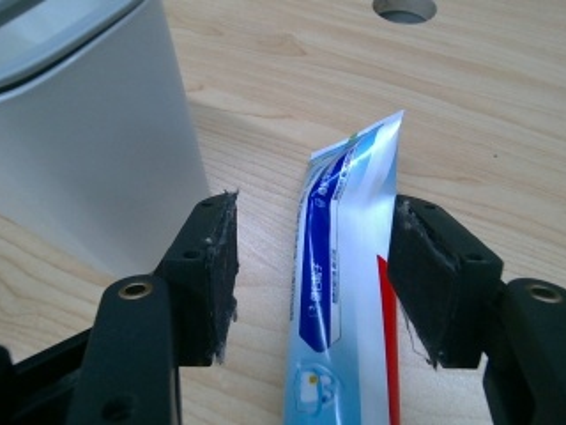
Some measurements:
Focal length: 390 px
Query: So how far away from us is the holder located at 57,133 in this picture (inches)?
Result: The holder located at 57,133 is at a depth of 4.1 inches.
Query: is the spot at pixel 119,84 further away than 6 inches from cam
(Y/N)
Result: N.
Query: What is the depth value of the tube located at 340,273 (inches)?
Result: From where the picture was taken, the tube located at 340,273 is about 5.8 inches away.
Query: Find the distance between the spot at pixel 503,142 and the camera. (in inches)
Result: The range from the camera to the spot at pixel 503,142 is 8.7 inches.
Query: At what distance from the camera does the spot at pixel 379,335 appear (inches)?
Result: From where the picture was taken, the spot at pixel 379,335 is about 5.4 inches away.
